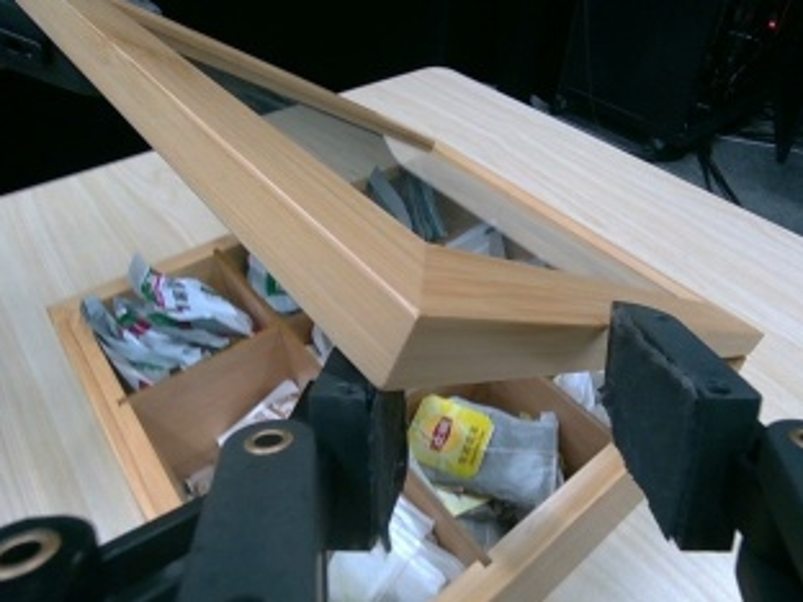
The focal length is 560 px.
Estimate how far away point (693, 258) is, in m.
0.42
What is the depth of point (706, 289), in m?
0.39
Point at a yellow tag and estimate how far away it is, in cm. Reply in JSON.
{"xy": [449, 428], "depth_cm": 23.0}
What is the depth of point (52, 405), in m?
0.31
